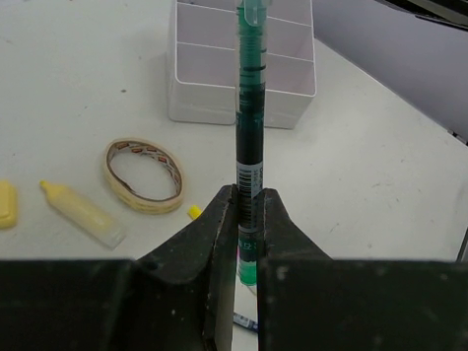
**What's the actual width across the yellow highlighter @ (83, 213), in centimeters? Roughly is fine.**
Something like 3 centimeters.

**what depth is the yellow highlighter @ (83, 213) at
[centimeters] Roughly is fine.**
Around 38 centimeters.

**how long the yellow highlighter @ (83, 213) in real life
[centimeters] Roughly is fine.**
around 10 centimeters

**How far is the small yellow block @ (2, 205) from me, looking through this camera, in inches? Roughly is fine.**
Estimated at 14 inches.

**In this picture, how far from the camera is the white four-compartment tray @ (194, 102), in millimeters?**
About 484 millimeters from the camera.

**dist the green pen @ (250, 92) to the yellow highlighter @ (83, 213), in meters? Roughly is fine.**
Around 0.33 meters, point to point.

